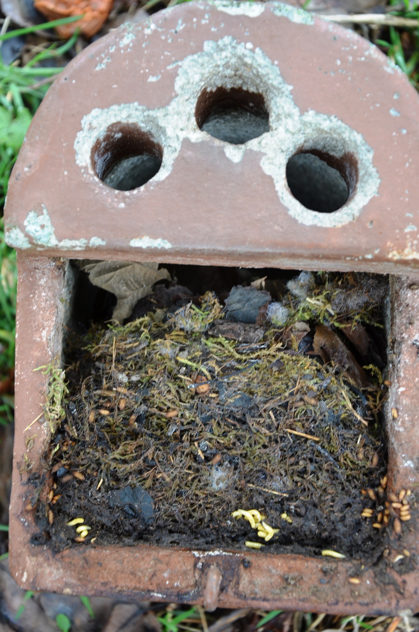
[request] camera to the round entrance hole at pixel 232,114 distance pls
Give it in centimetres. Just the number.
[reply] 25.2
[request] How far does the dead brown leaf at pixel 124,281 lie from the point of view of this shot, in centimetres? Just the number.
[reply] 25.8
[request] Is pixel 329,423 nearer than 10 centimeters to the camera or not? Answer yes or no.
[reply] no
